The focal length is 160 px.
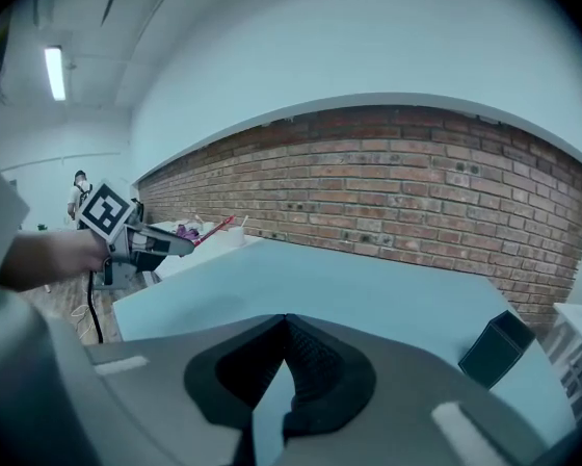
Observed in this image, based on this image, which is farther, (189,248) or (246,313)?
(246,313)

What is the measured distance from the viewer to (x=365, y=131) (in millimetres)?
578

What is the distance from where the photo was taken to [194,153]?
1156 mm

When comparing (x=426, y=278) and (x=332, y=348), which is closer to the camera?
(x=332, y=348)

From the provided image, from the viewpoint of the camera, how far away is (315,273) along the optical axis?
0.55 meters

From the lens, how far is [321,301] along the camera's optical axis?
395mm

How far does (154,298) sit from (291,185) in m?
0.75

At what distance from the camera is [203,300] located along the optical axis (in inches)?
14.88

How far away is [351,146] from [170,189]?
1885mm

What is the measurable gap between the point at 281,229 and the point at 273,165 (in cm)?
35.7

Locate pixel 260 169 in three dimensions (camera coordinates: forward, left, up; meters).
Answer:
(0.874, 0.177, 0.375)

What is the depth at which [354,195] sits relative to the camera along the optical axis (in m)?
0.66

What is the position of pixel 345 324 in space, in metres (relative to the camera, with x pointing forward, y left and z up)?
(0.313, -0.124, -0.203)

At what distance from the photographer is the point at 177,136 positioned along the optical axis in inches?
41.45

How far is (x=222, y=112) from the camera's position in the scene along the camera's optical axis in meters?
0.76

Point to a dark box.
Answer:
(496, 351)

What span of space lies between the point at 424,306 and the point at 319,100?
79.2cm

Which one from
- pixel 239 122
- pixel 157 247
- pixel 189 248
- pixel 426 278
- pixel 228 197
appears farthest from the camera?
pixel 228 197
